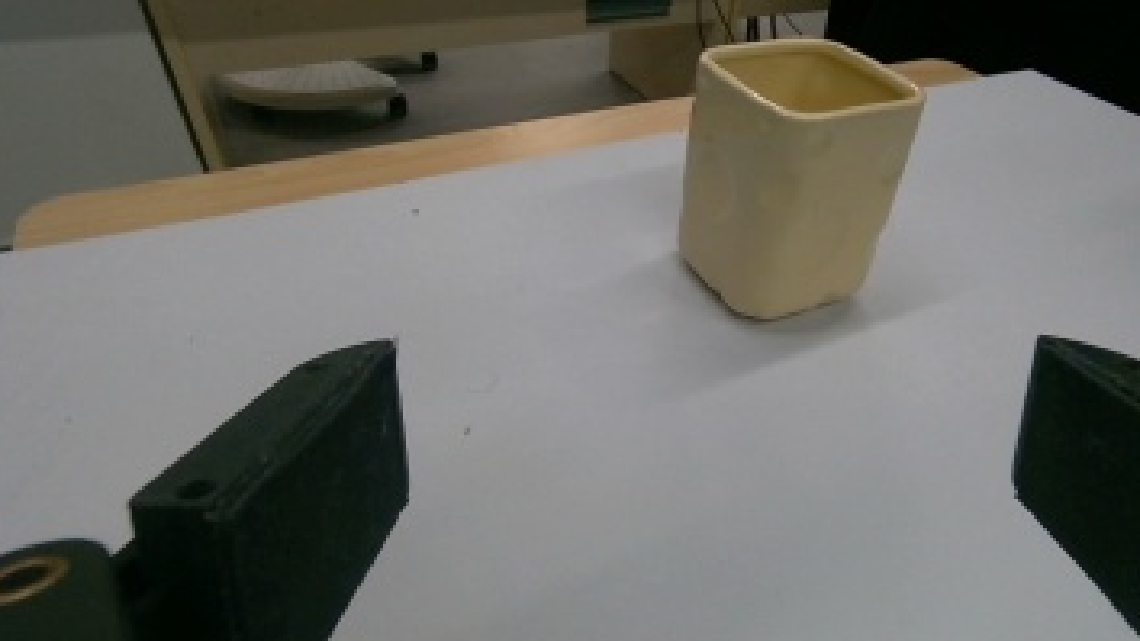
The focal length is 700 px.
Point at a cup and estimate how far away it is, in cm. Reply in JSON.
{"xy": [806, 117], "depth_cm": 27.0}
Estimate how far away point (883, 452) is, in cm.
28.5
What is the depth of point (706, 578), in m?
0.237
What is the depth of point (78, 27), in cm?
106.1
